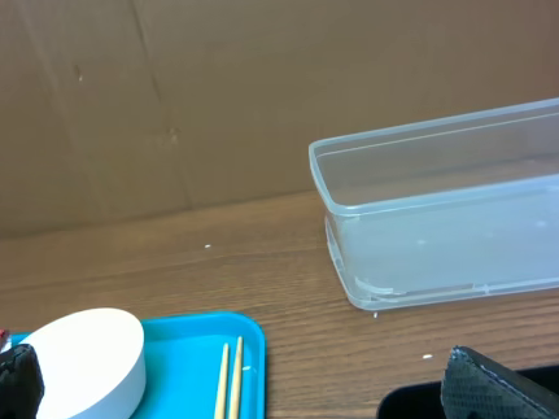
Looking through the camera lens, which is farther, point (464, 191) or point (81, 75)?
point (81, 75)

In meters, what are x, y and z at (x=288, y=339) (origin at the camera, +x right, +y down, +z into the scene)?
(0.007, 0.112, 0.365)

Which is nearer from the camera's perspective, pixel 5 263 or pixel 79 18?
pixel 79 18

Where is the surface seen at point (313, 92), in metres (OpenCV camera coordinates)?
(0.044, -0.157, 0.575)

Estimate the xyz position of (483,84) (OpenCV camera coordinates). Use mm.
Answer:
(265, -163, 578)

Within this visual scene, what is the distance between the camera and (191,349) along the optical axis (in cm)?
36.3

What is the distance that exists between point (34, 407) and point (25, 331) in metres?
0.415

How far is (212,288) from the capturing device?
1.478ft

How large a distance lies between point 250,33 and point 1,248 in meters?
0.510

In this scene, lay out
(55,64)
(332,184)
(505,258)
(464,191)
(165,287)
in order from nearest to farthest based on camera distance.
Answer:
(464,191) < (505,258) < (165,287) < (332,184) < (55,64)

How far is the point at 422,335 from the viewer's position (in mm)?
347

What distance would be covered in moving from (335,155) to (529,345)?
0.845 feet

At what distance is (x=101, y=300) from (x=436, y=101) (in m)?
0.496

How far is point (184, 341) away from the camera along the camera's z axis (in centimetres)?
37.3

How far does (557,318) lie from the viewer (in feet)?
1.129

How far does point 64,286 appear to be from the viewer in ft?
1.641

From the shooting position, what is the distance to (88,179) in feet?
2.042

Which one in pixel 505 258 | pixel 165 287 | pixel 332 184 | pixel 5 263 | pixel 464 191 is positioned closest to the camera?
pixel 464 191

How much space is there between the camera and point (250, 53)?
54.9cm

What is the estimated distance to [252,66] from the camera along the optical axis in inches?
21.92

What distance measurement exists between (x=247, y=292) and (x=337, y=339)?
11.5 centimetres

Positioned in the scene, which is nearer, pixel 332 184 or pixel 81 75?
pixel 332 184

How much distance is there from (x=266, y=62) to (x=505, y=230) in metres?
0.351
